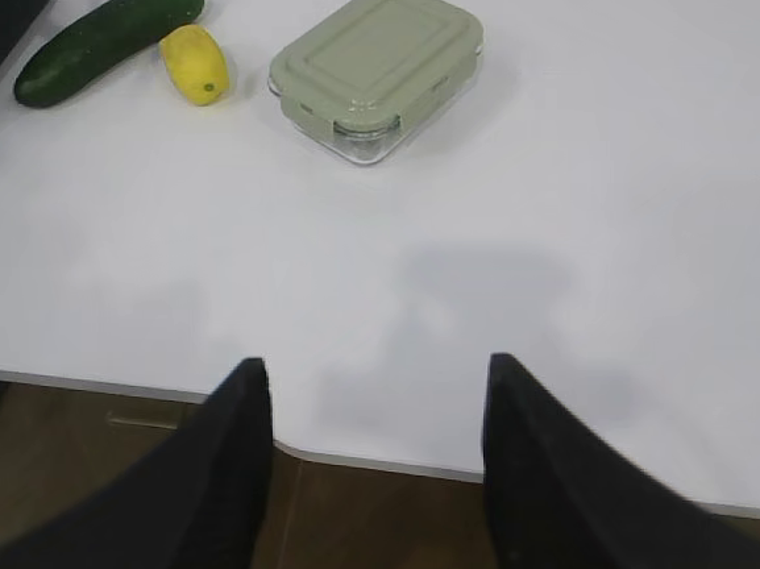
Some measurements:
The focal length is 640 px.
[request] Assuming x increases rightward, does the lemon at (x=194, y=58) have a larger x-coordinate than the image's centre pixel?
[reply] no
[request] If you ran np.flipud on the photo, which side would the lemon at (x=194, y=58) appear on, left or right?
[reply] left
